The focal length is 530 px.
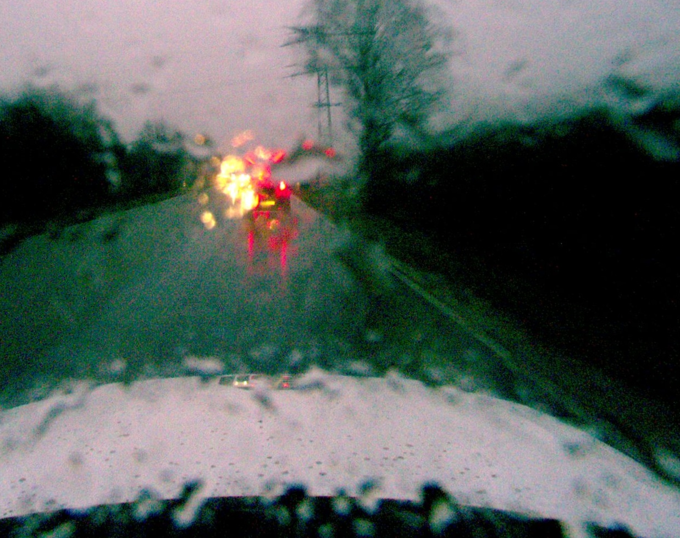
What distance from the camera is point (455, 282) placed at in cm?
799

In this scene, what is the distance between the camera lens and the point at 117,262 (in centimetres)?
898

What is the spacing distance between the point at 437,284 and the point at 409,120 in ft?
67.2

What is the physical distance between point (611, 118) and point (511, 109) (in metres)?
4.20

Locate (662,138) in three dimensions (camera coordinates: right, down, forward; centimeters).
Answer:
(407, -170, 738)

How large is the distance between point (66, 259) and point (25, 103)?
15.6m

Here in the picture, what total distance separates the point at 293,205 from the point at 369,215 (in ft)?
8.24

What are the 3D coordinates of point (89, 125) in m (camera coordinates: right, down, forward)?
(-14.55, -8.12, 28.51)

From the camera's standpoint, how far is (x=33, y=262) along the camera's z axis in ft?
29.0

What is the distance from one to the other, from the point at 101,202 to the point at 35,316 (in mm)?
27361

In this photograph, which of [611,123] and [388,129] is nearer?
[611,123]

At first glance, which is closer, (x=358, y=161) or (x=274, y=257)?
(x=274, y=257)

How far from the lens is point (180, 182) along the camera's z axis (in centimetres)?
4249

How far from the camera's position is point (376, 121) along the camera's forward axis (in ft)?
84.9

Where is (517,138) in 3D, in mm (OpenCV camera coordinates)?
(3344, -2504, 10588)

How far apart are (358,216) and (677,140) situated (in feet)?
34.3

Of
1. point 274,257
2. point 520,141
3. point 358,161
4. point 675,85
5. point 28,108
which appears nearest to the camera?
point 675,85

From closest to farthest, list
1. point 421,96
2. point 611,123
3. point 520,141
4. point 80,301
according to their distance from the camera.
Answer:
1. point 80,301
2. point 611,123
3. point 520,141
4. point 421,96

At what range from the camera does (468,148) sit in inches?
538

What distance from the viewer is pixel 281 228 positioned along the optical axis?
57.7 ft

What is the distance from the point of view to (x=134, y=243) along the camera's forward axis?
1129 centimetres

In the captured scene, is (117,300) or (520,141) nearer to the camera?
(117,300)

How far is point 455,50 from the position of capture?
927 inches
